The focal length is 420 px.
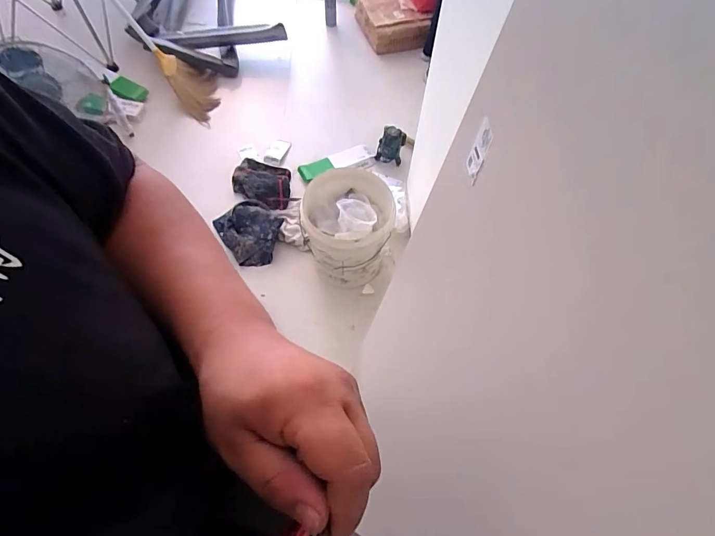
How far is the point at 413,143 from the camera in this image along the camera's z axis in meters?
1.882

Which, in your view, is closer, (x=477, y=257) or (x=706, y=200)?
(x=706, y=200)

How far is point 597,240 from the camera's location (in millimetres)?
655

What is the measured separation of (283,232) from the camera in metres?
1.664

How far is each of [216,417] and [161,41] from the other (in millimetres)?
2489

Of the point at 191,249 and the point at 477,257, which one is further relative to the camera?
the point at 477,257

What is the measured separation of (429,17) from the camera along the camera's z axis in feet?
7.237

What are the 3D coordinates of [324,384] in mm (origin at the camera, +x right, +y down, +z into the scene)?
(-17, 63, 223)

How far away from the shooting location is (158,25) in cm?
218.6

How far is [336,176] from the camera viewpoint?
1456 mm

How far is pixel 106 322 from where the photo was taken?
0.234 m

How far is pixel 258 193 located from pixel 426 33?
128.2 cm

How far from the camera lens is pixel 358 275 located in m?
1.513

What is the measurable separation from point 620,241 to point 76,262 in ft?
2.259

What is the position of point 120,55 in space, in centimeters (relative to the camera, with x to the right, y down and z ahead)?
(-126.6, -113.2, 221.9)

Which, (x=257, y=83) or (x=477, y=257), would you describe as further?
(x=257, y=83)

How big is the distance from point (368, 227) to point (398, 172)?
61.6cm

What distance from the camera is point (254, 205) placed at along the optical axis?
1638 mm

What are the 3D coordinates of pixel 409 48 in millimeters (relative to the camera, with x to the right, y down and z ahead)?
(281, -1179, 2233)

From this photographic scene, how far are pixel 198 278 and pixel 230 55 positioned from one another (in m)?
2.194

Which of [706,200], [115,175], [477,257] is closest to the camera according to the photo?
[115,175]

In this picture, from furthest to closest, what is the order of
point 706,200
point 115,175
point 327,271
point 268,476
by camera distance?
point 327,271
point 706,200
point 115,175
point 268,476

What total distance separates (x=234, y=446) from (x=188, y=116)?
219.3cm
